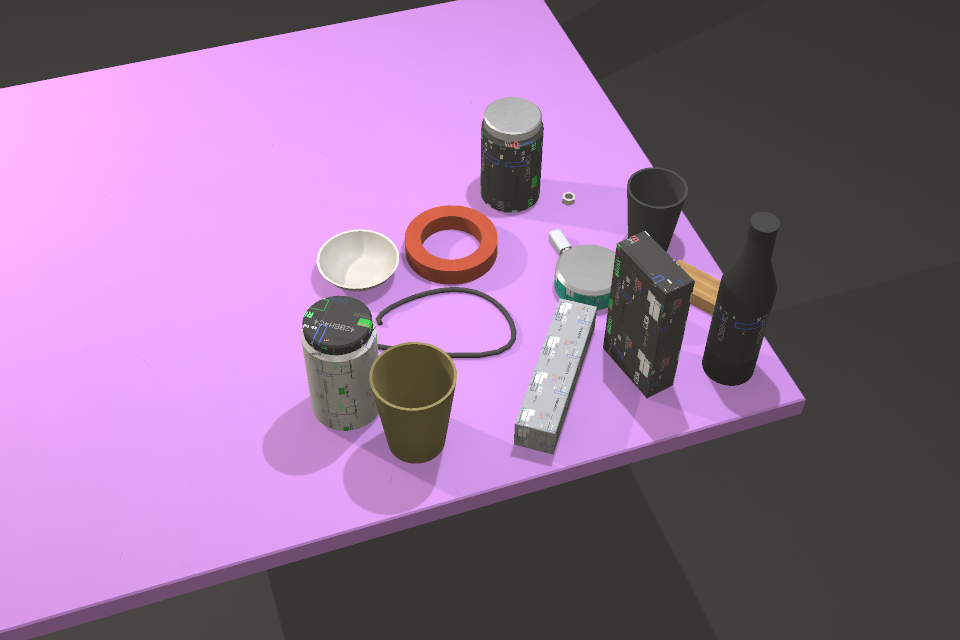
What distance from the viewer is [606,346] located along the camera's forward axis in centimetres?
140.7

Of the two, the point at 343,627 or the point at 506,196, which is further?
the point at 343,627

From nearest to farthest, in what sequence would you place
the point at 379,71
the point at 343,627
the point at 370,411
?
1. the point at 370,411
2. the point at 379,71
3. the point at 343,627

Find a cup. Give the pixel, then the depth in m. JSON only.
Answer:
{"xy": [658, 194], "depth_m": 1.506}

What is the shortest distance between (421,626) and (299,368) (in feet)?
2.643

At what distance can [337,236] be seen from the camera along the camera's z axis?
149.7 centimetres

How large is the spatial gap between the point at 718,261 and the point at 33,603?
69.18 inches

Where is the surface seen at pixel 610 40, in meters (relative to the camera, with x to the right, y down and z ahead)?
(0.337, -0.722, 3.132)

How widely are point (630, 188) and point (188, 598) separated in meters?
1.110

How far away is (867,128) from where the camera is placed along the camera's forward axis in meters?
2.910

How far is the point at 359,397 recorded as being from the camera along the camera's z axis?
129.3cm

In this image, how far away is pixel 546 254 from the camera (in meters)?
1.518

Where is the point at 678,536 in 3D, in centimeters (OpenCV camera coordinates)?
(35.4, 38.7, 216.5)

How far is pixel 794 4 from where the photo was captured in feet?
10.647

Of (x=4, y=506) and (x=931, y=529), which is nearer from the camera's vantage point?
(x=4, y=506)

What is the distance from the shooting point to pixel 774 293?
4.220 feet

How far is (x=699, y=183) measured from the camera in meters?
2.777

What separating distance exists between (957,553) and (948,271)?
2.318 ft
